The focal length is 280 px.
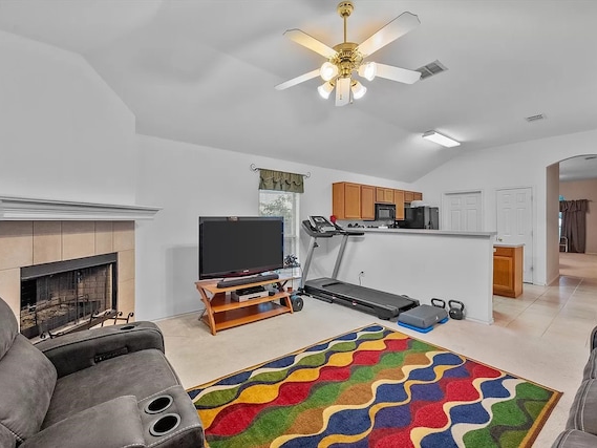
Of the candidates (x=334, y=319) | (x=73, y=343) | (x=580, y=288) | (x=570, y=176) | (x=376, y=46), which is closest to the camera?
(x=73, y=343)

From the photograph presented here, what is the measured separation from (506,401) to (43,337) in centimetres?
348

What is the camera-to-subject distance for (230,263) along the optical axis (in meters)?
3.39

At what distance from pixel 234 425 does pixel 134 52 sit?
298 cm

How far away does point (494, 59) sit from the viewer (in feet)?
9.34

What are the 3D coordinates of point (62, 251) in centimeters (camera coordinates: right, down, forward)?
(-192, 22, 222)

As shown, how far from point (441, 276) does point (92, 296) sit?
13.4 ft

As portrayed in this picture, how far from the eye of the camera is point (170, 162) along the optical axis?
11.5 ft

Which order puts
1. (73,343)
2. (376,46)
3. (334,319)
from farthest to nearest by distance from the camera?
1. (334,319)
2. (376,46)
3. (73,343)

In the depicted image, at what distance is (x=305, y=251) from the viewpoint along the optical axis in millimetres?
5076

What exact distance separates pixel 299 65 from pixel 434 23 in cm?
122

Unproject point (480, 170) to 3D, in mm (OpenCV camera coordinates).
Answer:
(3855, -1138, 6120)

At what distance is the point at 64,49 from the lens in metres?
2.20

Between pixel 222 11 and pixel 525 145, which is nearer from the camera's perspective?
pixel 222 11

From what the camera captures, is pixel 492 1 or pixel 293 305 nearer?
pixel 492 1

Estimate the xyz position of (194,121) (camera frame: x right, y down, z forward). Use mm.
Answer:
(-1247, -1226, 3324)

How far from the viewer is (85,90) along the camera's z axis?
2353 mm

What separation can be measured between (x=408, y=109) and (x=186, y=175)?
10.6ft

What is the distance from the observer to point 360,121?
4351 millimetres

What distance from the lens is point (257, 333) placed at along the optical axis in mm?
3063

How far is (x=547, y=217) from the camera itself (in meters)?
5.33

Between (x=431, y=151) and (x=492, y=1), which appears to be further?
(x=431, y=151)

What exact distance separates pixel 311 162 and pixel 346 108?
1.17 meters
